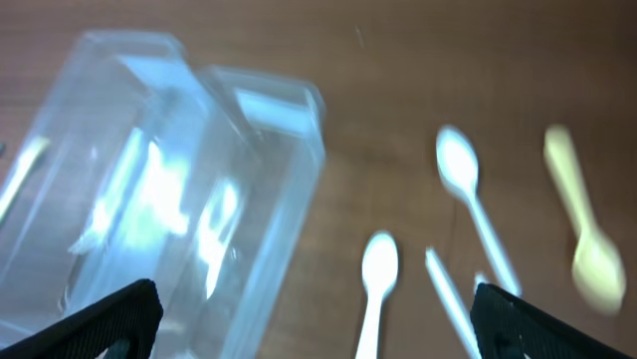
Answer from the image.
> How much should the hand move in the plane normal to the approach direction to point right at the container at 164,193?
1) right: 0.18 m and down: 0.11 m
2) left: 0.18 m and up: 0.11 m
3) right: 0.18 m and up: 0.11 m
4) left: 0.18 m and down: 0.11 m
4) left: 0.18 m and down: 0.11 m
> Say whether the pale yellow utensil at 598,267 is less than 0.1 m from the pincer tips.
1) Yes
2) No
2) No
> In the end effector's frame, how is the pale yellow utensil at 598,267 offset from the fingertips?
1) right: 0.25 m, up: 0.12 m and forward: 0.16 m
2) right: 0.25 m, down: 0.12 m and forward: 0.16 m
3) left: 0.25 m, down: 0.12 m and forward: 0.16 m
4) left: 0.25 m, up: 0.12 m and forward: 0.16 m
2) right: 0.25 m, down: 0.12 m and forward: 0.16 m
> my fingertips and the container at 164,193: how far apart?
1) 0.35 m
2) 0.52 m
1) 0.35 m
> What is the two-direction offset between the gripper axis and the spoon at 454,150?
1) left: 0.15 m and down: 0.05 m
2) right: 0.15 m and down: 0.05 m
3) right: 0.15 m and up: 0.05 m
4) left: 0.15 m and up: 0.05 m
2) right: 0.15 m and down: 0.05 m
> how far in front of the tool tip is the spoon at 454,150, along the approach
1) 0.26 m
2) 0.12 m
1) 0.26 m
